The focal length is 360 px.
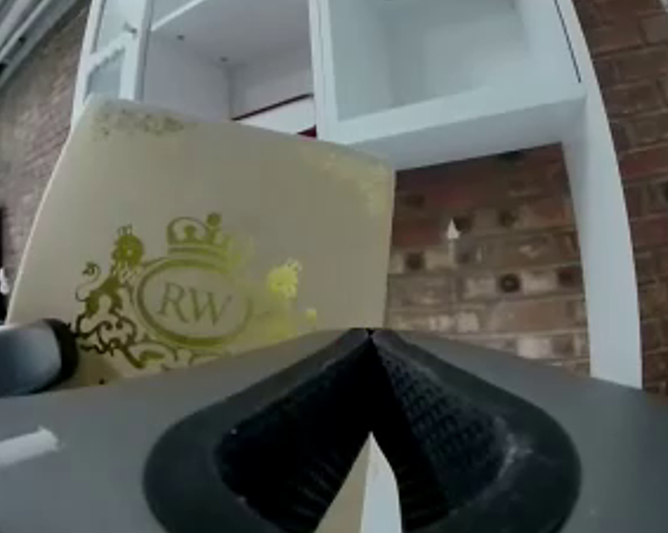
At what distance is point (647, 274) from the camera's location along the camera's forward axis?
1.624ft

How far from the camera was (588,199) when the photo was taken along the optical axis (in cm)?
37.0

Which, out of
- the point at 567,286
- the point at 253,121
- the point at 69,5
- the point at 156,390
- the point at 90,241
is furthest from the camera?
the point at 69,5

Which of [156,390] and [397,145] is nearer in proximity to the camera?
[156,390]

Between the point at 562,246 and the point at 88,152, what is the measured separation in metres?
0.650

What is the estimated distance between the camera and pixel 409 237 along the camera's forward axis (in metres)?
0.695

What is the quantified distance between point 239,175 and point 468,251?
1.871 feet

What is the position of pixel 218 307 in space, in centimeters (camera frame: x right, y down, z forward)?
(-4.4, 1.7, 14.2)

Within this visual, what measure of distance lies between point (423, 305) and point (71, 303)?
634mm

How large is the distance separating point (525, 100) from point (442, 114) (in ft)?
0.294

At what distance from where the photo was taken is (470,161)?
0.610m

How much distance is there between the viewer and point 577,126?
0.343 metres

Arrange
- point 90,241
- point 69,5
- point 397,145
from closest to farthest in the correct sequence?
point 90,241 → point 397,145 → point 69,5

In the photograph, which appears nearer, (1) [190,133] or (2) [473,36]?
(1) [190,133]

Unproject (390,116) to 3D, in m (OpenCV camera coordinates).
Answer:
(0.063, -0.166, 0.372)

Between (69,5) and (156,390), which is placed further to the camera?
(69,5)

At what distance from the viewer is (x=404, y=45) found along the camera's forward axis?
57.1cm

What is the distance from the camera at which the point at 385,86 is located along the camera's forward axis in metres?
0.553

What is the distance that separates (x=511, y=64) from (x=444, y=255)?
1.215 feet

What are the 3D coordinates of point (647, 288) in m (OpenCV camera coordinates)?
(0.524, 0.077, 0.499)

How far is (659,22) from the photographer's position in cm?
38.8

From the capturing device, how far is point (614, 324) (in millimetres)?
337

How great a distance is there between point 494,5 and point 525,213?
0.386m
